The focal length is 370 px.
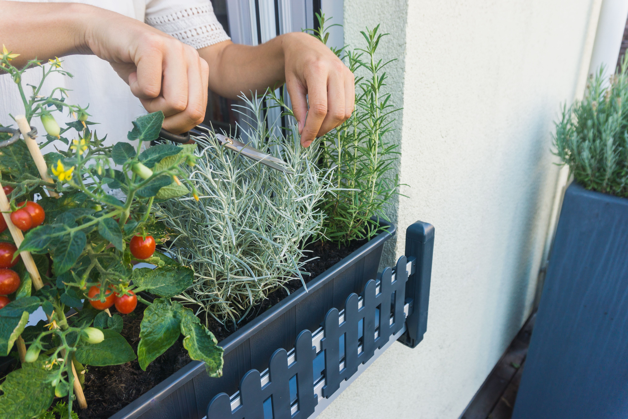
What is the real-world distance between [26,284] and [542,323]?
157 cm

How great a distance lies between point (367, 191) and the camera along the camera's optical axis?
592 millimetres

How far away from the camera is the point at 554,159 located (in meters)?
1.46

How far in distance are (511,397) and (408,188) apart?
1475 mm

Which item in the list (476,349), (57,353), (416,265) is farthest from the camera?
(476,349)

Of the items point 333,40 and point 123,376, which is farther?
point 333,40

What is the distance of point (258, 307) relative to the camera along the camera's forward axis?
0.48m

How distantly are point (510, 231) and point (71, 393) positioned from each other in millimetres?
1330

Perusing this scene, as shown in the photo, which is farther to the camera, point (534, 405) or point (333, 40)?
point (534, 405)

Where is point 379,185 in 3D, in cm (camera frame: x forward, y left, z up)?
(60, -11, 4)

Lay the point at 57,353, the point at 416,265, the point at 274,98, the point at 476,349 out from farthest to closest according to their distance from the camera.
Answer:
the point at 476,349 → the point at 416,265 → the point at 274,98 → the point at 57,353

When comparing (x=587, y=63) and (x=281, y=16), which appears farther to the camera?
(x=587, y=63)

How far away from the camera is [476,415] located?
5.07 feet

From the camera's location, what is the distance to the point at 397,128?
65 cm

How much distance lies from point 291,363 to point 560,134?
4.07 ft

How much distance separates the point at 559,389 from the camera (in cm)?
135

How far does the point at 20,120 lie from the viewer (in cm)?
25

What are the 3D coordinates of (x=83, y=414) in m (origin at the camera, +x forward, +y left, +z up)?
(0.34, 0.21, -0.19)

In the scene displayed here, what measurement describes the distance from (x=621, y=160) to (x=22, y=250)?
4.74ft

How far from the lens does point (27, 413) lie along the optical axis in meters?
0.28

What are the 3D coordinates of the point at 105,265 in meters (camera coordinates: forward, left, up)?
(0.30, 0.17, -0.05)

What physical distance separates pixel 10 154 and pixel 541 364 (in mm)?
1685

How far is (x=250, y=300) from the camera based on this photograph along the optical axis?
454 millimetres
